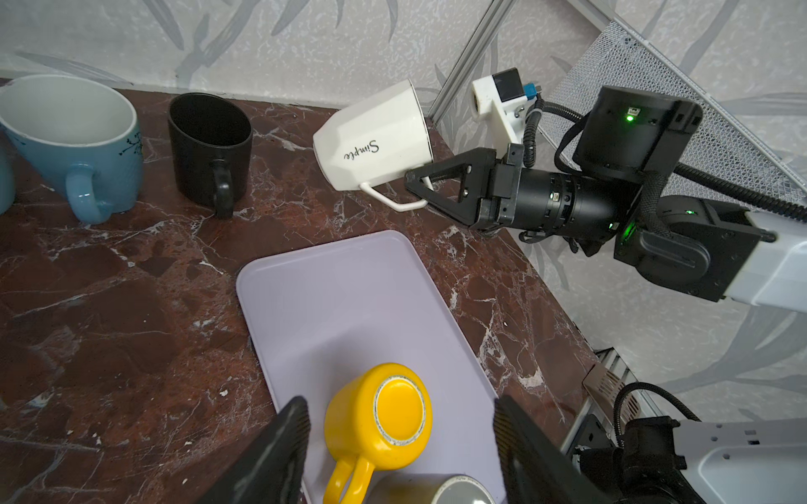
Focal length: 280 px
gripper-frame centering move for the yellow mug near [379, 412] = Left by 0.017 m, down by 0.134 m
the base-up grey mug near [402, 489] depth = 0.255 m
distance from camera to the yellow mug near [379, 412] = 0.239 m
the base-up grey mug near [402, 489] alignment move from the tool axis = Right by 0.002 m, down by 0.206 m
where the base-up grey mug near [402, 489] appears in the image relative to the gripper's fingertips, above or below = Below
